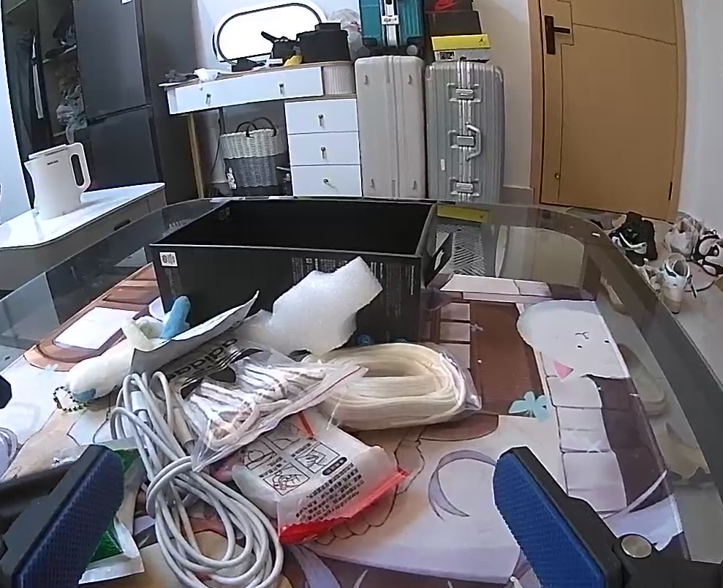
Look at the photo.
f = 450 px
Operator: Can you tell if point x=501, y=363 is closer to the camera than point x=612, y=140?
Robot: yes
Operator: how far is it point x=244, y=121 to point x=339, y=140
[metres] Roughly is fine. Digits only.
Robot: 0.7
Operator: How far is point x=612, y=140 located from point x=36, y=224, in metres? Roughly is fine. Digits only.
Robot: 2.7
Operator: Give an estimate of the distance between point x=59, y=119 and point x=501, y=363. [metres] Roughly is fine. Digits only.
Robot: 3.1
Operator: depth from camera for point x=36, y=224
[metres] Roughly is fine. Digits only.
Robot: 1.1
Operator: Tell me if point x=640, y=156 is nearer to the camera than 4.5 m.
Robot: yes
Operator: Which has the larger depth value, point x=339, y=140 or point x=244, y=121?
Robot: point x=244, y=121
